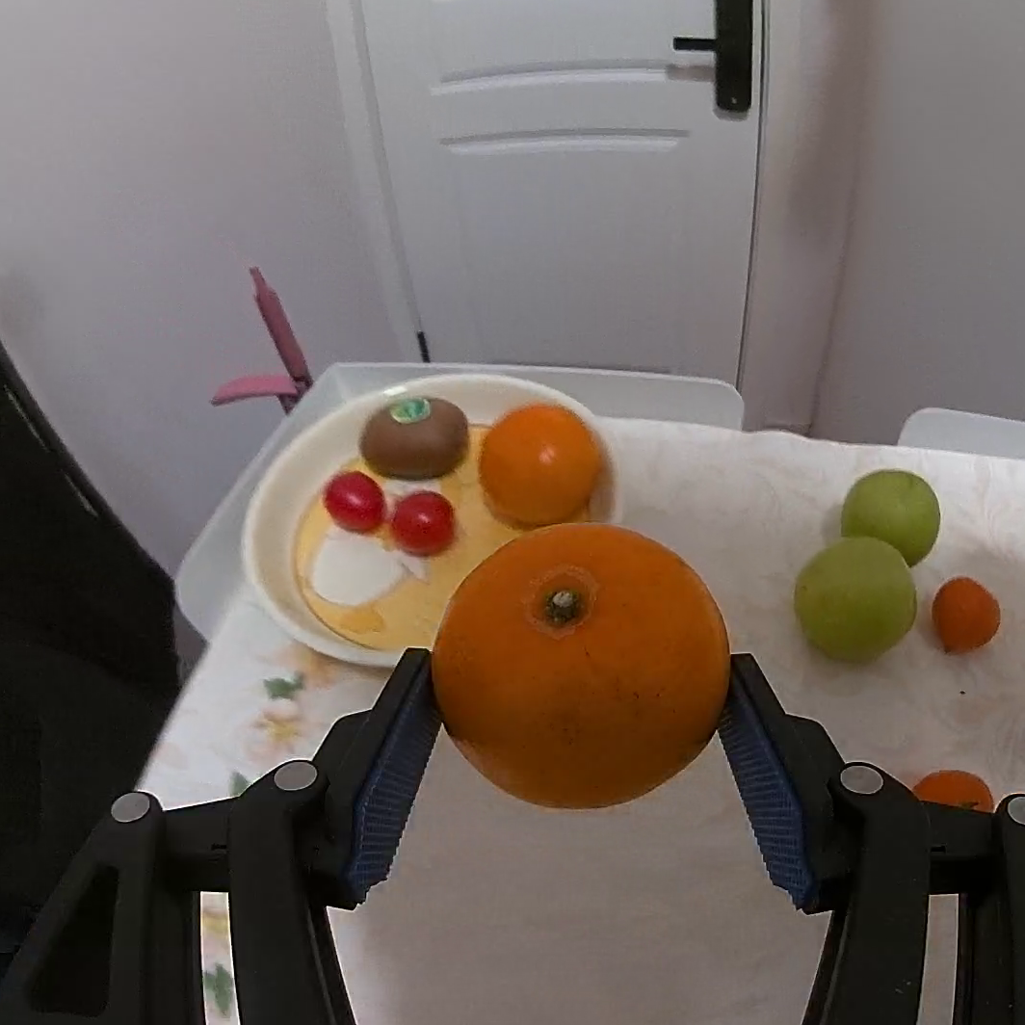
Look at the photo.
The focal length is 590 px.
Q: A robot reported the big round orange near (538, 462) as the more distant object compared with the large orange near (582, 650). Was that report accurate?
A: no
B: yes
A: B
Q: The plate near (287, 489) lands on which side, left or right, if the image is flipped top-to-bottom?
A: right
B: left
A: B
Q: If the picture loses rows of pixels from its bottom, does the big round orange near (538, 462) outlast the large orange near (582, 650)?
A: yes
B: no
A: A
